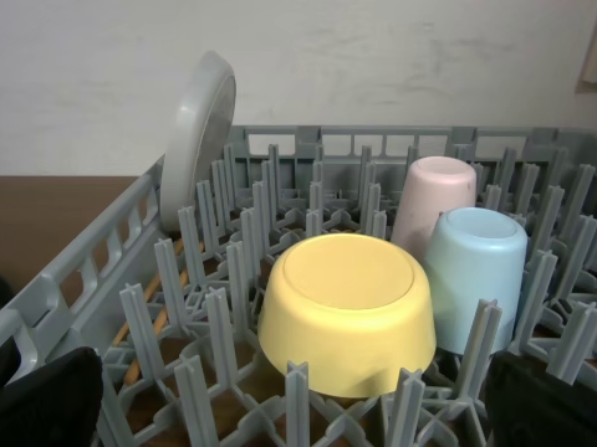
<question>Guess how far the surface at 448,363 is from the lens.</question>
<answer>Roughly 28.7cm.</answer>
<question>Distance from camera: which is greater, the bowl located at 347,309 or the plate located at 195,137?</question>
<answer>The plate.</answer>
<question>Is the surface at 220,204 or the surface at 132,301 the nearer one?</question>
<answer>The surface at 132,301.</answer>
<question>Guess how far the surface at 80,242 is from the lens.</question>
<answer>Roughly 27.5cm.</answer>
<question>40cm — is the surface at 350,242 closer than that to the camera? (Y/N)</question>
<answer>Y.</answer>
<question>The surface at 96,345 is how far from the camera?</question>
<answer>Roughly 28.5cm.</answer>
